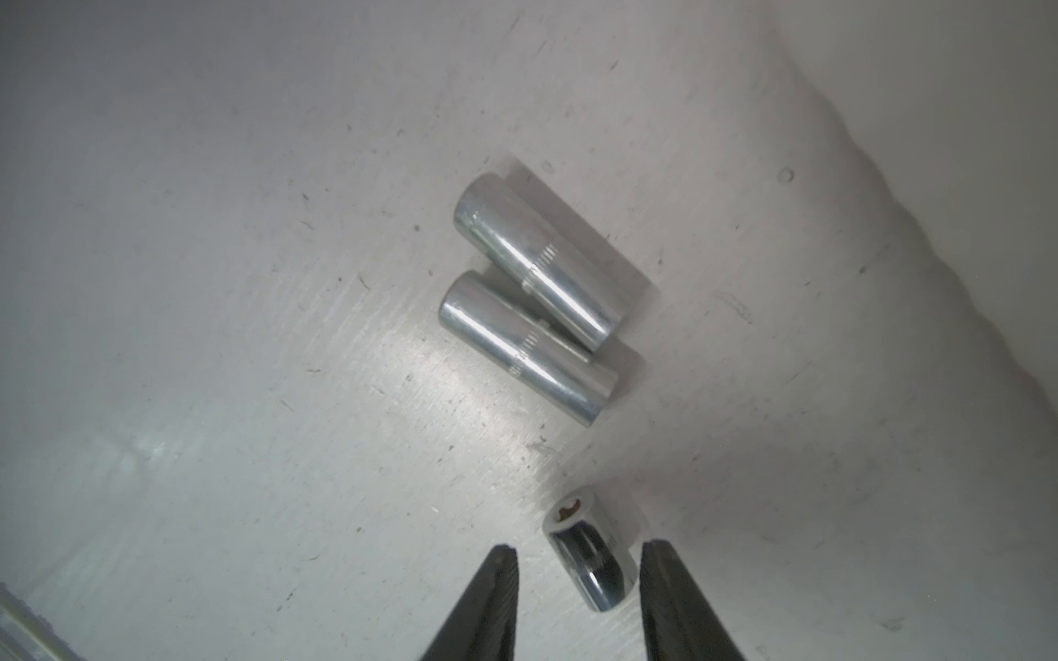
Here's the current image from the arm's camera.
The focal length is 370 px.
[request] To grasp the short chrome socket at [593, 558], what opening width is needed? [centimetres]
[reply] 1.8
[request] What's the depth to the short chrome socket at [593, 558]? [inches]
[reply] 4.1
